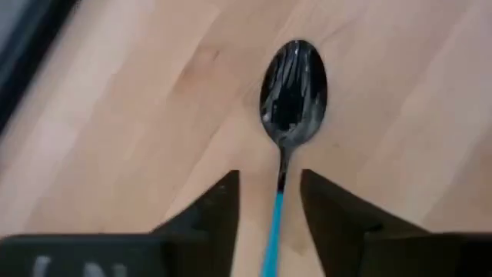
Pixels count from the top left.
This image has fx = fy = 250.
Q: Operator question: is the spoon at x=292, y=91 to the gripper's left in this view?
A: nope
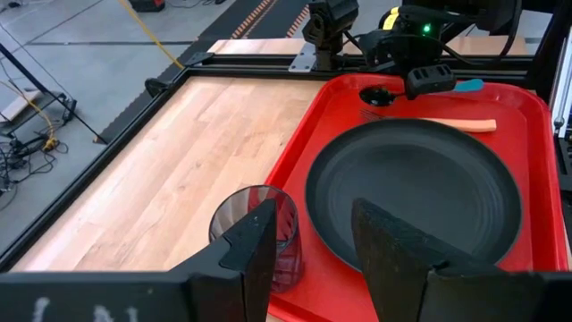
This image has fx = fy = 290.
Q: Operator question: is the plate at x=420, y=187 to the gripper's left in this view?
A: nope
